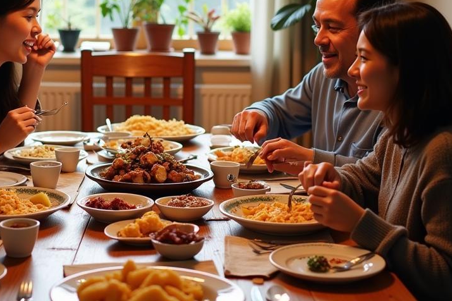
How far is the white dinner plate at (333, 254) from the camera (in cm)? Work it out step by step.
Edge pixels: (268, 257), (384, 269)
True span: about 21.5 cm
Span in pixels = sqrt((384 - 268)^2 + (269 - 257)^2) = 117 px
Focal length: about 830 px
Depth = focal length * true span / span in pixels = 830 * 21.5 / 117 = 152.5 cm
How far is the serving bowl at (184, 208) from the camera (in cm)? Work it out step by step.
Edge pixels: (154, 206), (213, 206)
True span: about 12.8 cm
Span in pixels = 213 - 154 = 59 px
Depth = focal length * true span / span in pixels = 830 * 12.8 / 59 = 180.1 cm
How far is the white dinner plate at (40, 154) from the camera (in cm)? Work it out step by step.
Edge pixels: (4, 157), (81, 148)
True span: about 22.9 cm
Span in pixels = sqrt((81 - 4)^2 + (157 - 148)^2) = 78 px
Depth = focal length * true span / span in pixels = 830 * 22.9 / 78 = 243.7 cm
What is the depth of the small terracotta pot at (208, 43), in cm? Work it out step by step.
Edge pixels: (208, 30), (208, 55)
True span: about 13.6 cm
Span in pixels = 55 - 30 = 25 px
Depth = focal length * true span / span in pixels = 830 * 13.6 / 25 = 451.5 cm
